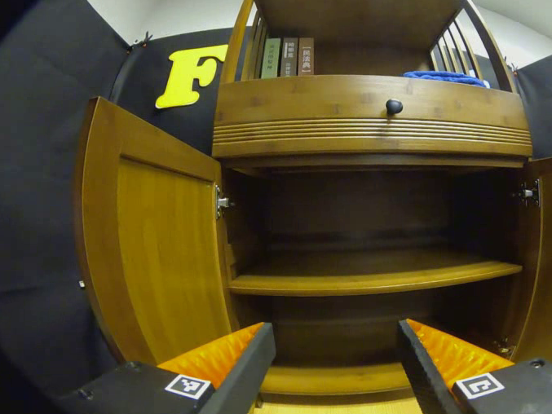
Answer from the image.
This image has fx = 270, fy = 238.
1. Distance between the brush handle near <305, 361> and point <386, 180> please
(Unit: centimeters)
not visible
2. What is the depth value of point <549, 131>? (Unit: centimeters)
63.0
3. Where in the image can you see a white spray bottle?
not in frame
